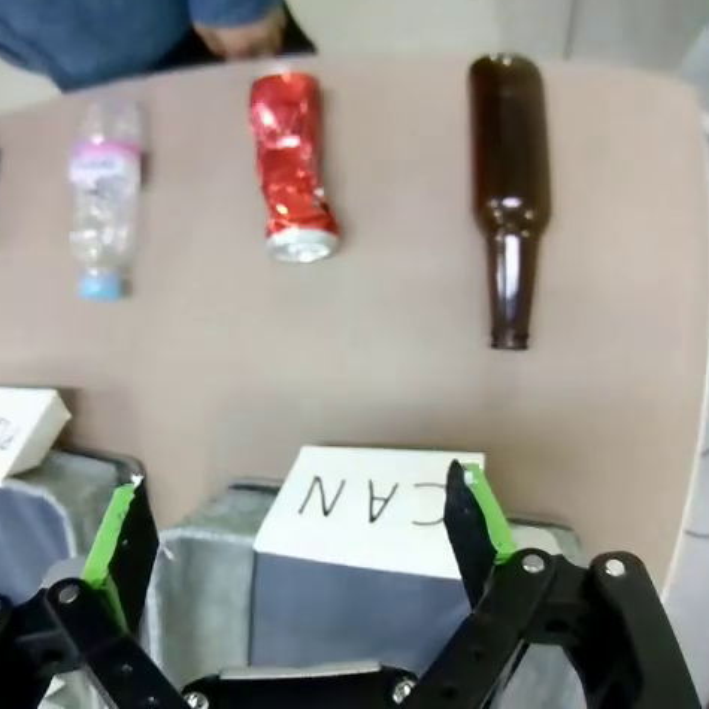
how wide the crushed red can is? ~42 mm
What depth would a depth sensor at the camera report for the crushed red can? ~344 mm
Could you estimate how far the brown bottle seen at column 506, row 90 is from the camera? ~296 mm
